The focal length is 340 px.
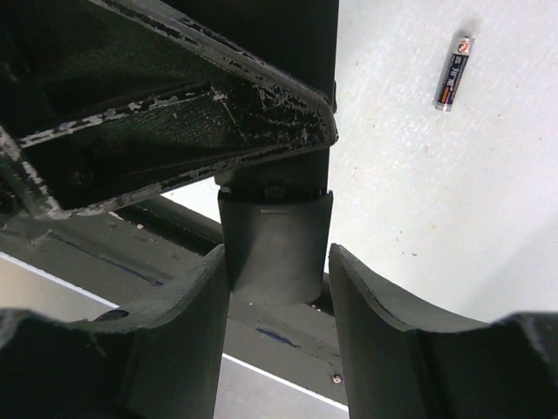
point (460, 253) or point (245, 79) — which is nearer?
point (245, 79)

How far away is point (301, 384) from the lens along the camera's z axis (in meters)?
0.38

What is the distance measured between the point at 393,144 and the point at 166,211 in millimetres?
203

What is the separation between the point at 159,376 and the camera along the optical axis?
0.06m

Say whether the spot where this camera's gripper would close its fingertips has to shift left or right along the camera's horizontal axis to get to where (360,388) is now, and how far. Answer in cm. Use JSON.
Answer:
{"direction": "right", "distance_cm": 2.2}

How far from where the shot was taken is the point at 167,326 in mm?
67

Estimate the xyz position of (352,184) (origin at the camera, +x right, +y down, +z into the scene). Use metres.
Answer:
(0.053, -0.021, 0.259)

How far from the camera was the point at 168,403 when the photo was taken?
2.93 inches

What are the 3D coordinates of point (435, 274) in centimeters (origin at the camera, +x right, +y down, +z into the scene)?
(12.8, 5.3, 28.5)

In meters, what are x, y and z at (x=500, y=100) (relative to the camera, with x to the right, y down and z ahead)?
(0.137, -0.070, 0.212)

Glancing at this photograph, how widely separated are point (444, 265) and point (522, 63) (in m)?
0.15

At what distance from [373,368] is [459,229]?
0.22 m

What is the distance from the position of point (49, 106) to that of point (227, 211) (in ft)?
0.20

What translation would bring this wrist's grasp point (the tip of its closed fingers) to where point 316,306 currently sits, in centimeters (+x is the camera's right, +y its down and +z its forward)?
(3.3, 7.4, 17.7)

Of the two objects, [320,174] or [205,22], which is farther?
[320,174]

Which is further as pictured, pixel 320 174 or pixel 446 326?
pixel 320 174

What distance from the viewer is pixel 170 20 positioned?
7.6 centimetres

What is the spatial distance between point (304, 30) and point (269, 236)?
2.60 inches

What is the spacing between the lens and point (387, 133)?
23.5 cm

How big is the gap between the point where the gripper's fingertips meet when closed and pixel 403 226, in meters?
0.15

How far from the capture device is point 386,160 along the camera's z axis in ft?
0.80

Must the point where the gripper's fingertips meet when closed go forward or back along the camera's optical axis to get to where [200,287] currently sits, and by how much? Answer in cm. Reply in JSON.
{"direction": "back", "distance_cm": 5.5}

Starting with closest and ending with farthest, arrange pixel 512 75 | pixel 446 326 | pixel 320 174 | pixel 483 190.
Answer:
pixel 446 326 < pixel 320 174 < pixel 512 75 < pixel 483 190

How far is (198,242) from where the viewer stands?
0.32 meters

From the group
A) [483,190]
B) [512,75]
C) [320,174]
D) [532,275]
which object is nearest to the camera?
[320,174]

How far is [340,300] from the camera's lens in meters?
0.12

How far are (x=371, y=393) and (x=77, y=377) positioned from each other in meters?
0.06
